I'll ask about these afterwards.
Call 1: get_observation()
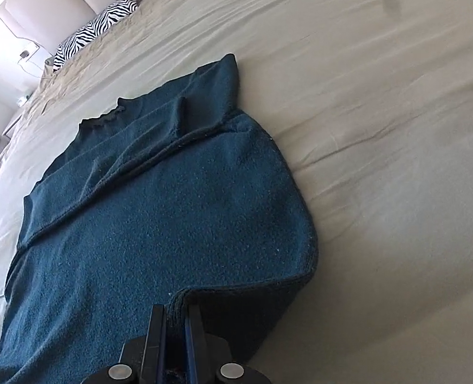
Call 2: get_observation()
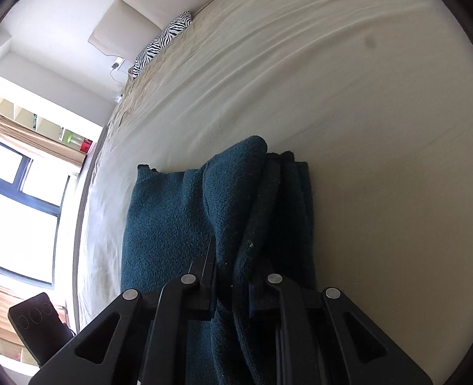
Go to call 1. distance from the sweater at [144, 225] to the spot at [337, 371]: 0.24 m
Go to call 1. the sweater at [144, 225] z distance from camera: 0.31 m
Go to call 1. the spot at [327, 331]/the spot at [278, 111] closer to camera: the spot at [327, 331]
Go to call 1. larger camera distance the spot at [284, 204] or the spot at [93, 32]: the spot at [93, 32]
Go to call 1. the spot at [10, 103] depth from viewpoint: 1.88 m
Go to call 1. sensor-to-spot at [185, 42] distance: 0.60 m
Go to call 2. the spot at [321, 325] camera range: 0.06 m
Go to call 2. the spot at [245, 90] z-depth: 0.23 m
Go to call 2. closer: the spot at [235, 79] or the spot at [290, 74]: the spot at [290, 74]
